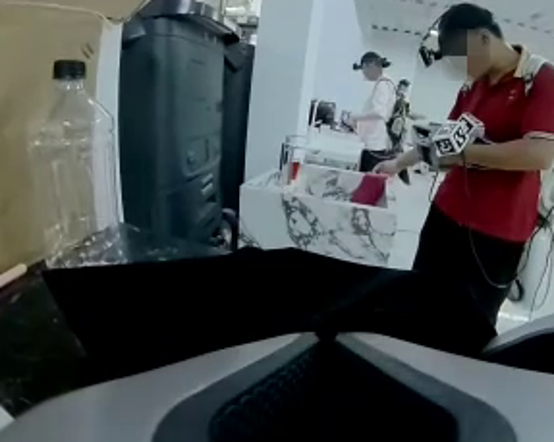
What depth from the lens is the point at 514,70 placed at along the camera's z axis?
625mm

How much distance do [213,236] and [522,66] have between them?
4.253 feet

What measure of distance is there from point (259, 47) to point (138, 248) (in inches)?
44.16

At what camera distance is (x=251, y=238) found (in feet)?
2.918

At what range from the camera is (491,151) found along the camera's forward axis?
0.649 m

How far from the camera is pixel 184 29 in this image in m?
0.779

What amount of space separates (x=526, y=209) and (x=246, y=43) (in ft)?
4.646

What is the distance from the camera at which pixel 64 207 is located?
25.9 centimetres

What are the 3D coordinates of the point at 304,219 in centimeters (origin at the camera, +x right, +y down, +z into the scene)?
(7.4, -0.5, 80.9)

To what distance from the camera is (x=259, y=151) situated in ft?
4.381

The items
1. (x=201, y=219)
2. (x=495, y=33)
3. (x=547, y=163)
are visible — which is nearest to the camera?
(x=547, y=163)

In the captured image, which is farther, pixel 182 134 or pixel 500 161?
pixel 182 134

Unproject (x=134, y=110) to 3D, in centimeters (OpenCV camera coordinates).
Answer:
(-42.3, -30.8, 79.3)

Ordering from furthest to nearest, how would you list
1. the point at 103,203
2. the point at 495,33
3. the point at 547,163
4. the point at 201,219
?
the point at 201,219 → the point at 495,33 → the point at 547,163 → the point at 103,203

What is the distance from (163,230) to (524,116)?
1175 millimetres

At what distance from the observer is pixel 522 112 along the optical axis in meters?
0.613

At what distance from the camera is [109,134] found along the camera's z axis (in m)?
0.266

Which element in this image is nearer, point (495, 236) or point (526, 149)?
point (526, 149)

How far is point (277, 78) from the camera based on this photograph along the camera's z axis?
1189 millimetres

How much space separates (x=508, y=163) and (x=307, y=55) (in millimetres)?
912

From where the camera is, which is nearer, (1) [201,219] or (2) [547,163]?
(2) [547,163]

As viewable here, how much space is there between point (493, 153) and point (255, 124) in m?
0.985

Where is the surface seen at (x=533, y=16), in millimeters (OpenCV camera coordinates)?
(3499, -2852, 2497)
